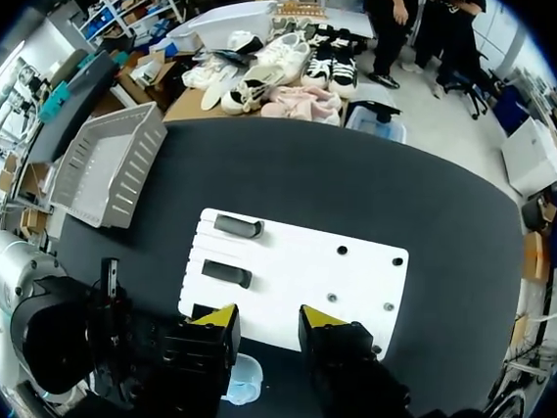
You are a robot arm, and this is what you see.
Taking depth into account, point 420,118 and point 369,309 are 63.5 in apart.
Depth-wise, point 420,118 exceeds point 409,310 by 38.6 in.
From point 161,76 to point 263,195 it is 62.5 in.
